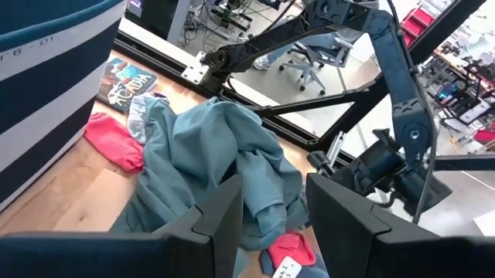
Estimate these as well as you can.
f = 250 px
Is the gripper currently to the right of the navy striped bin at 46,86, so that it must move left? Yes.
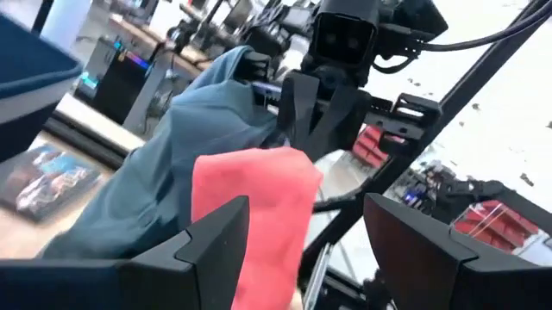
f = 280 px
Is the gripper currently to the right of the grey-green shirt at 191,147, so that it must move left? Yes.
